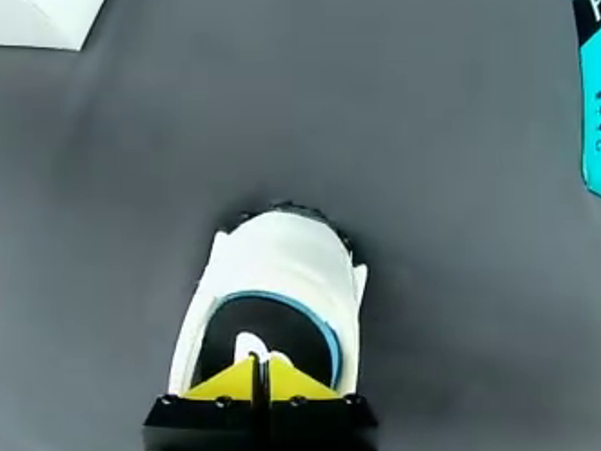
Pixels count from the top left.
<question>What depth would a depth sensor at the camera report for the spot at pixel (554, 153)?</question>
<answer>Its depth is about 23.8 cm.</answer>
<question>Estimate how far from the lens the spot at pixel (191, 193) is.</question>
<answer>Depth: 22.7 cm.</answer>
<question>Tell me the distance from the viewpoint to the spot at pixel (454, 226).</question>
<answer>I'd estimate 23.2 cm.</answer>
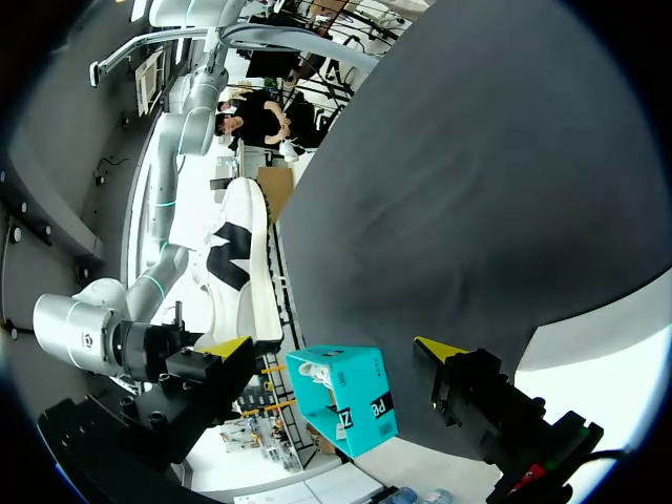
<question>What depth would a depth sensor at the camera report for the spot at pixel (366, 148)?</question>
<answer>Its depth is about 51.0 cm.</answer>
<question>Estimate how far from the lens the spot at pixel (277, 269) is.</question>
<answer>Depth: 355.8 cm.</answer>
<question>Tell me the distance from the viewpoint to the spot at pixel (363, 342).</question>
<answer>I'd estimate 59.6 cm.</answer>
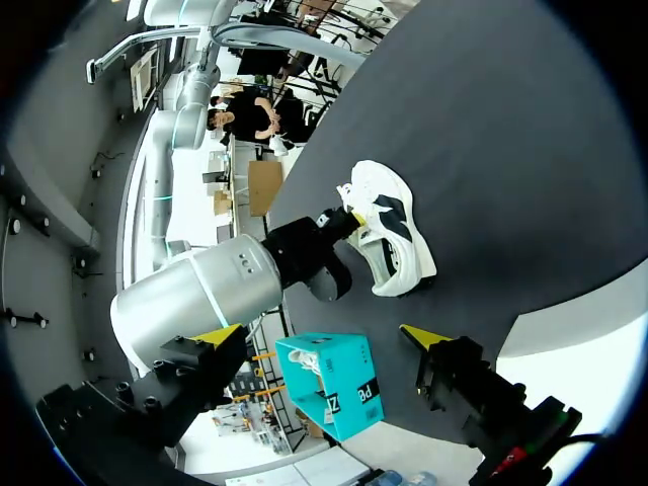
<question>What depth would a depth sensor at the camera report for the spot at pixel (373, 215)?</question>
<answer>Its depth is about 36.1 cm.</answer>
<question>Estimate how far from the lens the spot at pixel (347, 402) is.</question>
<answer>Depth: 44.1 cm.</answer>
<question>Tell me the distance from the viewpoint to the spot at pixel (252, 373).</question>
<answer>I'd estimate 250.0 cm.</answer>
